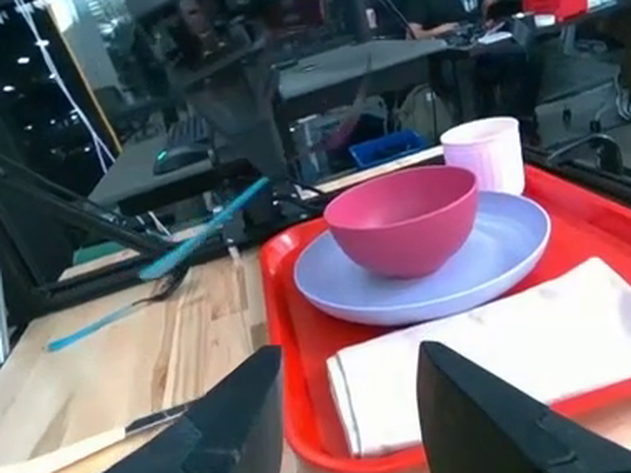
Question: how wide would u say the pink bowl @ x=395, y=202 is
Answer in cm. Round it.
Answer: 13 cm

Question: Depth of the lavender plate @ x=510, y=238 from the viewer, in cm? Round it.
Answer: 52 cm

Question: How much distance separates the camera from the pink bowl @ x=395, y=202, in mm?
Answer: 581 mm

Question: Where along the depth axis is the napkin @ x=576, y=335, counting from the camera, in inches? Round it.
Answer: 15 in

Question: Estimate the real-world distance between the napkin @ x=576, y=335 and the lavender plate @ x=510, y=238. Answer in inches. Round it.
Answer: 6 in

